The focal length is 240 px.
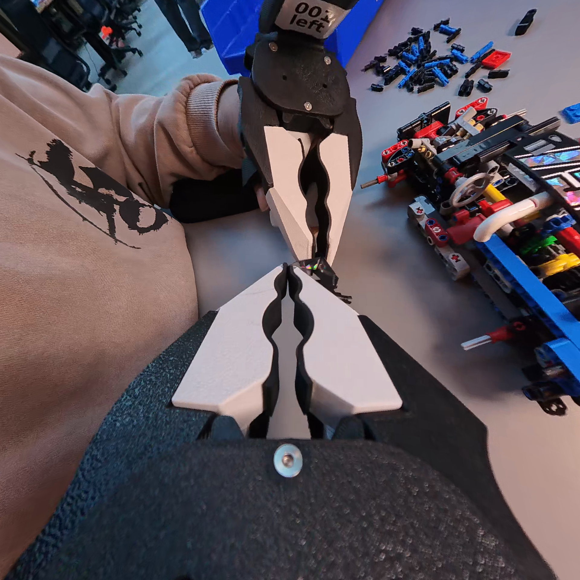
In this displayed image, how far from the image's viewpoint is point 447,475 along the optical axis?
5.1 cm

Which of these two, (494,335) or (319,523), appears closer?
(319,523)

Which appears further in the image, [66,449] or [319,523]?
[66,449]

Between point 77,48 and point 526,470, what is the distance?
563.9 centimetres

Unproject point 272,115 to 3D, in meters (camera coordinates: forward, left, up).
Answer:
(0.161, 0.012, 0.115)

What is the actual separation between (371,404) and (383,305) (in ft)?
0.462

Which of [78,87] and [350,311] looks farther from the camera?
[78,87]

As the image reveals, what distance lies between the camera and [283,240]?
0.259 meters

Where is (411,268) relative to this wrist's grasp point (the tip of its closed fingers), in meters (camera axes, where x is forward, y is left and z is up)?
(0.043, -0.098, 0.003)

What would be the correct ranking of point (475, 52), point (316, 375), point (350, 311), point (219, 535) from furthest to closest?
point (475, 52) → point (350, 311) → point (316, 375) → point (219, 535)

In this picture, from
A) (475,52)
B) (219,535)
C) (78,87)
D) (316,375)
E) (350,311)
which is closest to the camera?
(219,535)

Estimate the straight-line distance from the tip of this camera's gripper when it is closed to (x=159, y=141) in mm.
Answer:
239

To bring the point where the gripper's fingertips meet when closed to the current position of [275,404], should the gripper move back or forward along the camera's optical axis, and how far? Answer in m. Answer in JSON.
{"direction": "forward", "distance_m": 0.033}

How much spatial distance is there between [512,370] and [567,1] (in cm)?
36.6

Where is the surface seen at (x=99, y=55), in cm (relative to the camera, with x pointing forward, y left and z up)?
(346.4, 271.5, 333.5)

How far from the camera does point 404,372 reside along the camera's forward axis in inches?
2.83

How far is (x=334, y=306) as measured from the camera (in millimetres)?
99

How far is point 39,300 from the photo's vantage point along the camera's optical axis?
6.37 inches

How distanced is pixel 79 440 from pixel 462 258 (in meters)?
0.278

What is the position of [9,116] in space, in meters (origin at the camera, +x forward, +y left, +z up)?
(0.204, 0.235, 0.146)

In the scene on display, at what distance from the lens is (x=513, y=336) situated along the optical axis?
0.506ft

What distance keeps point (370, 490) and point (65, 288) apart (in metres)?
0.226

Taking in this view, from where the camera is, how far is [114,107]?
30.4 cm

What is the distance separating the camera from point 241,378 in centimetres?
7.0

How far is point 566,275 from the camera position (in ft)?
0.448

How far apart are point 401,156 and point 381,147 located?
0.060 meters

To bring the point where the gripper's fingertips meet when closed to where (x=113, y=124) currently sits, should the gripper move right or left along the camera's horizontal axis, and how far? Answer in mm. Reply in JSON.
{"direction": "left", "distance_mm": 221}
